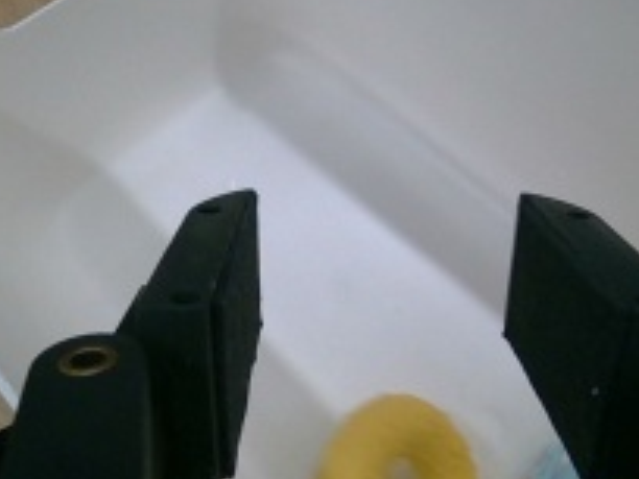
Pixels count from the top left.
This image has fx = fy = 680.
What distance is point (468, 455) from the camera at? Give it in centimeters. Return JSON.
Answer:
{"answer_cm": 24.3}
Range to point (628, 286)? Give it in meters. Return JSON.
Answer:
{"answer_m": 0.077}
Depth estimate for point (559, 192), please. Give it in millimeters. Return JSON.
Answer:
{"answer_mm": 263}
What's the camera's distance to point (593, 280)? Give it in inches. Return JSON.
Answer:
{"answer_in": 3.1}
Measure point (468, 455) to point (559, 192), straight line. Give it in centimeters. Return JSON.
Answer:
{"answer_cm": 10.5}
